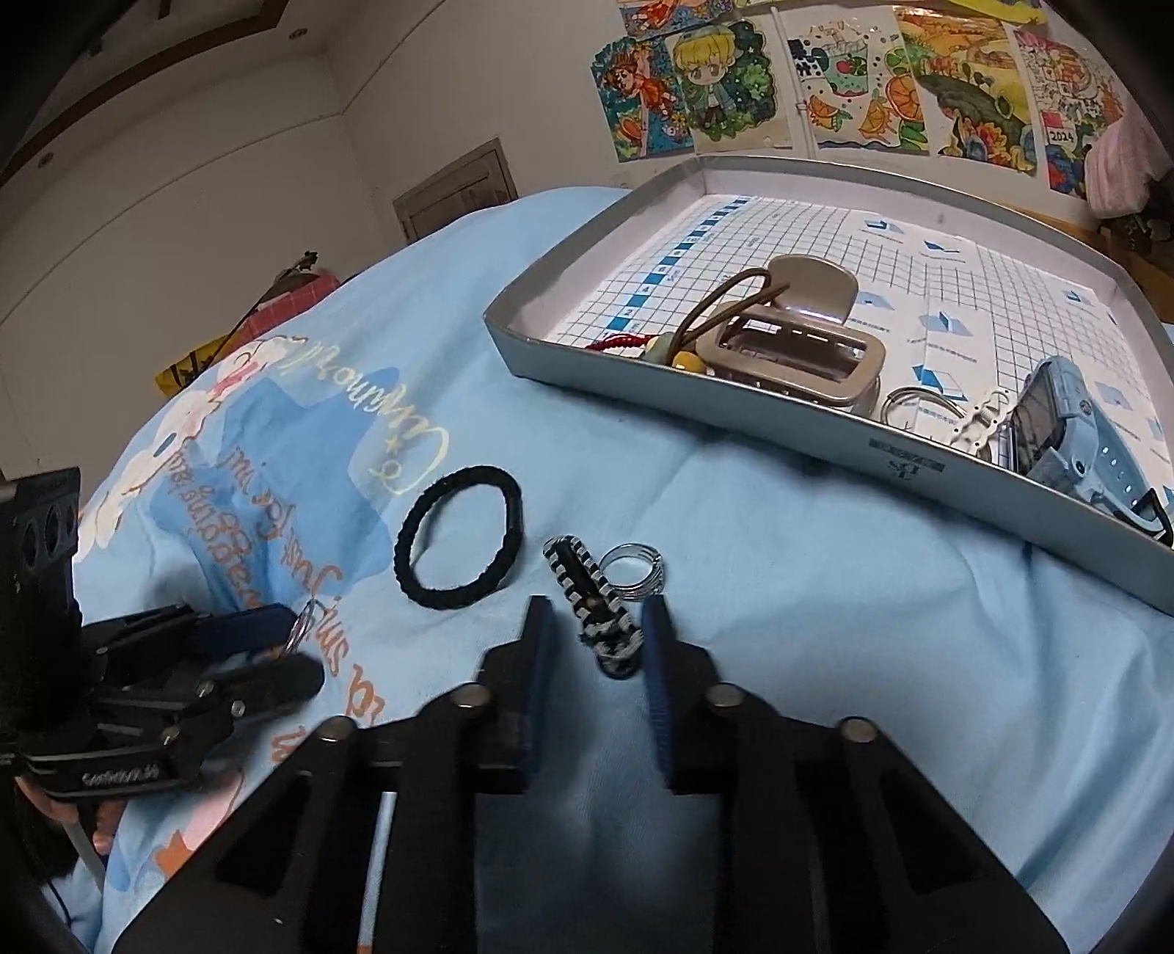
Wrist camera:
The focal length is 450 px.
Tell me if the black-and-white braided keychain strap at (609, 627) would slide into a 3 centimetres opening without touching the sides.
Answer: yes
